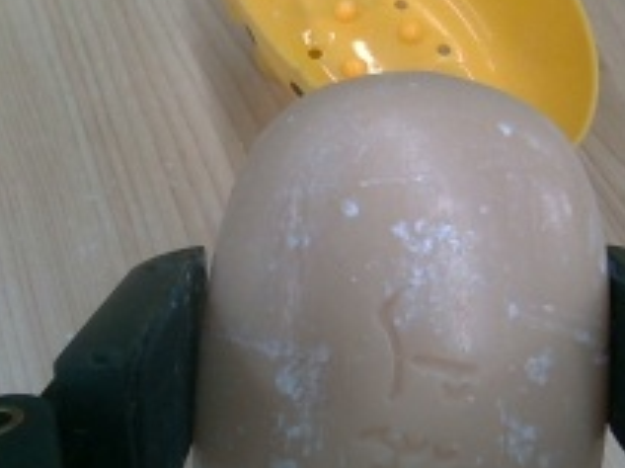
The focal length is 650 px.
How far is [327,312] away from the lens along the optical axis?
0.230 ft

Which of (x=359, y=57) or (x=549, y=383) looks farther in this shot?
(x=359, y=57)

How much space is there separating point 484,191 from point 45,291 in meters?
0.16

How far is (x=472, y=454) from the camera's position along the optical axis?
0.07 meters

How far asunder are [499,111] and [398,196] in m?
0.02

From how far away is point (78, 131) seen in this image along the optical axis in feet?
0.71

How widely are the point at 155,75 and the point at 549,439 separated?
0.19m

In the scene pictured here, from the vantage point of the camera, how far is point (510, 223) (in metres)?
0.07

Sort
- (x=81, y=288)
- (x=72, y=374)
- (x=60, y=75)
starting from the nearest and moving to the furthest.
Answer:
(x=72, y=374) → (x=81, y=288) → (x=60, y=75)

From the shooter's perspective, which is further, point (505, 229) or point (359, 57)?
point (359, 57)

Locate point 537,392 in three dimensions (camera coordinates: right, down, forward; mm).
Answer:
(25, 17, 69)

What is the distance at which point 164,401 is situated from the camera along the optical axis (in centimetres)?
7.2

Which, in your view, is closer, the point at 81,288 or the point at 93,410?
the point at 93,410

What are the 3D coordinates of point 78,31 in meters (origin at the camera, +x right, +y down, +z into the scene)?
(-0.081, -0.070, 0.230)

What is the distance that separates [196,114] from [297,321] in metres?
0.16

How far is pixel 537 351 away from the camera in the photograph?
0.07 meters

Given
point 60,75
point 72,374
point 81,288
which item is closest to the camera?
point 72,374

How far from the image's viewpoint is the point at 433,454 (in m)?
0.07

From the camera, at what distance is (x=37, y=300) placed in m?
0.20

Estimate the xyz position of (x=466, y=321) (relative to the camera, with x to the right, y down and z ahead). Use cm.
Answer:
(1.7, 0.9, 6.8)

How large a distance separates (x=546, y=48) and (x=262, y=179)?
12.8cm

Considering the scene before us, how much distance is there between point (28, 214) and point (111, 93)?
0.05 metres

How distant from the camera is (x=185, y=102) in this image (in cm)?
21.8
